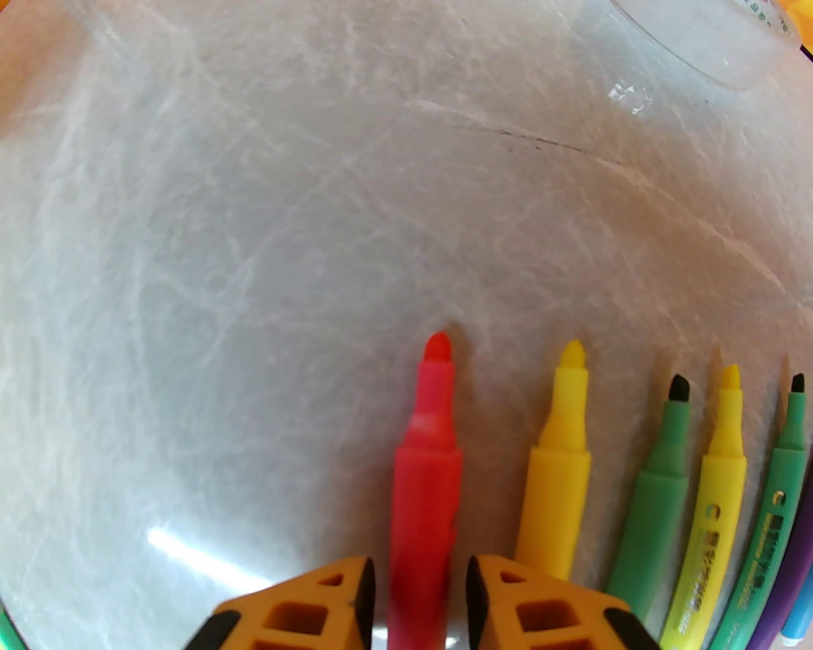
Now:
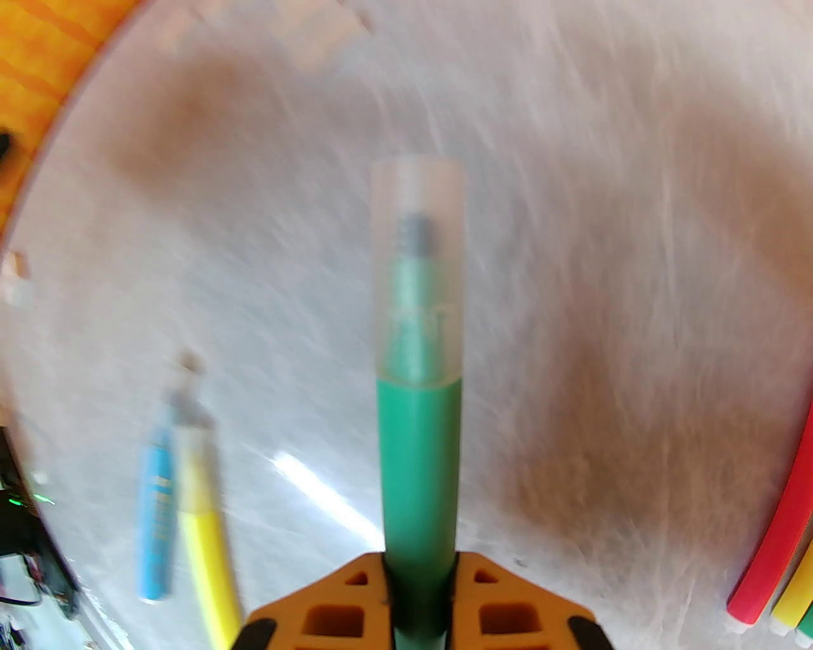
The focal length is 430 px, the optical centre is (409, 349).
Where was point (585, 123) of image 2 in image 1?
[79, 220]
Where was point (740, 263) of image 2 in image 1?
[236, 327]
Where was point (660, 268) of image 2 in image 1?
[135, 374]
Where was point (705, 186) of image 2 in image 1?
[189, 237]
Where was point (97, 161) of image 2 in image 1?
out of view
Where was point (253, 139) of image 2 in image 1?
out of view
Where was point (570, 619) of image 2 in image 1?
on the gripper
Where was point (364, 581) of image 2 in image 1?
on the gripper
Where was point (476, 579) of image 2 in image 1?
on the gripper
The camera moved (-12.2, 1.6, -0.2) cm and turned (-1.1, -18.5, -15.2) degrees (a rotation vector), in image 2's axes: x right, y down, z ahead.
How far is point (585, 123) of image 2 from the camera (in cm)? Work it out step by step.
In image 1: (79, 220)
Lens distortion: too large to triangulate
Depth ≈ 13.0 cm
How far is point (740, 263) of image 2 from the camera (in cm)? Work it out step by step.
In image 1: (236, 327)
Lens distortion: too large to triangulate
Depth ≈ 11.1 cm
